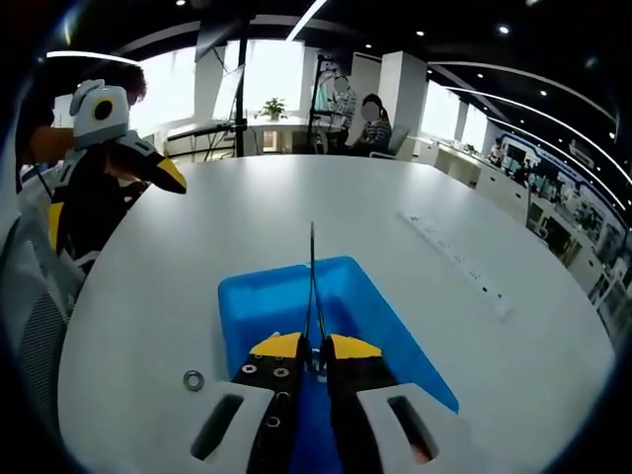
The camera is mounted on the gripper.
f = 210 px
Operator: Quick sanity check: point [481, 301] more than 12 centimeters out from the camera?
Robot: yes
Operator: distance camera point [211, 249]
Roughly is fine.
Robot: ~26 centimeters
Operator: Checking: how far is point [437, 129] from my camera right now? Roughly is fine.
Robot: ~405 centimeters
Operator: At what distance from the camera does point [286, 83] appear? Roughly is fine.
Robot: ~320 centimeters
